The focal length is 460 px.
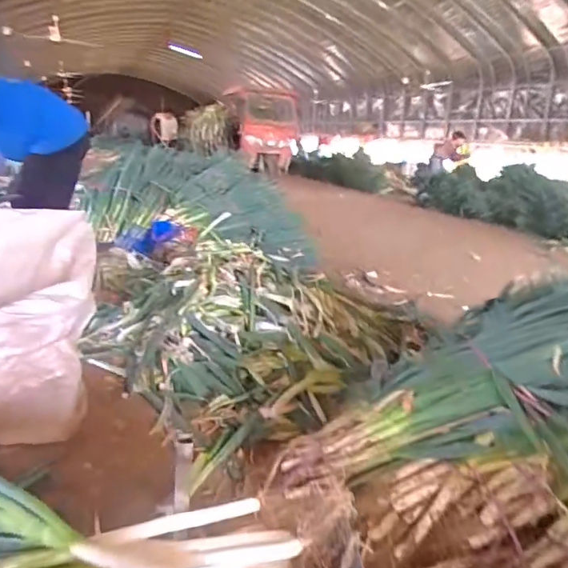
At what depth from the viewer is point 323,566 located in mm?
705

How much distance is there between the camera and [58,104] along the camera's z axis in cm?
213.6

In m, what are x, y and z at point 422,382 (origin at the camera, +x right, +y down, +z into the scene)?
(0.335, 0.241, 1.169)

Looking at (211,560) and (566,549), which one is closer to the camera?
(211,560)

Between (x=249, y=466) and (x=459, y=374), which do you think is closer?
(x=459, y=374)

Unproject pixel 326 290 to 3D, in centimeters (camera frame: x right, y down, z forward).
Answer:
(18.1, 2.9, 206.4)

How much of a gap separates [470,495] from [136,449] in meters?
0.865

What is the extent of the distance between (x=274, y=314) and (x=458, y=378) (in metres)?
0.863

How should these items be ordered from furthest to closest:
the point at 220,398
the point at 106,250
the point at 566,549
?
the point at 106,250 > the point at 220,398 > the point at 566,549

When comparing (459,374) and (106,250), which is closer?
(459,374)

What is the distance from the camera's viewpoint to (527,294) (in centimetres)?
133.3

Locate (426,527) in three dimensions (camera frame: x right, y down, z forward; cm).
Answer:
(30.3, 52.0, 103.8)

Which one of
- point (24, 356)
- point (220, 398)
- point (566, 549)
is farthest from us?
point (220, 398)

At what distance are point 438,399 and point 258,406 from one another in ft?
1.944

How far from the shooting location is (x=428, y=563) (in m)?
1.005

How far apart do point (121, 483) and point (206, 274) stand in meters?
0.983

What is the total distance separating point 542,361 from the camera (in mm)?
1045

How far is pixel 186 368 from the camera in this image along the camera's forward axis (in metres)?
1.674

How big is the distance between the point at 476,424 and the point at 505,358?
0.166m

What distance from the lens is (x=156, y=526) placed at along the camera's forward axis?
729 millimetres

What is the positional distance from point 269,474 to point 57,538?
68.9 centimetres

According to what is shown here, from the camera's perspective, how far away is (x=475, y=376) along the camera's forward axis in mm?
1117

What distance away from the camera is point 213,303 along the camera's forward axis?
1.877m
